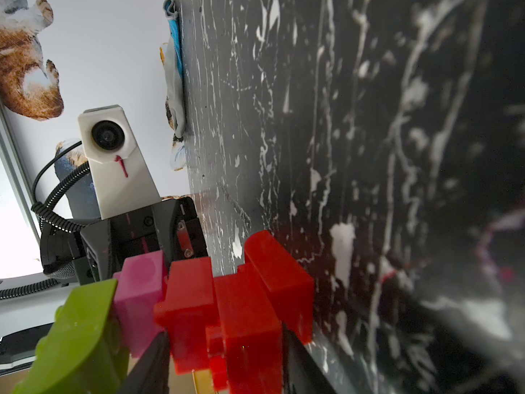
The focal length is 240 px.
Q1. Which direction, left or right from the camera's perspective, does the pink brick at (142,274) travel if someone pushes it directly toward the red lego at (289,283)?
A1. right

Q2. For the longest reach from an image edge to the pink brick at (142,274), should the arm enter from the right or left edge?
A2. right

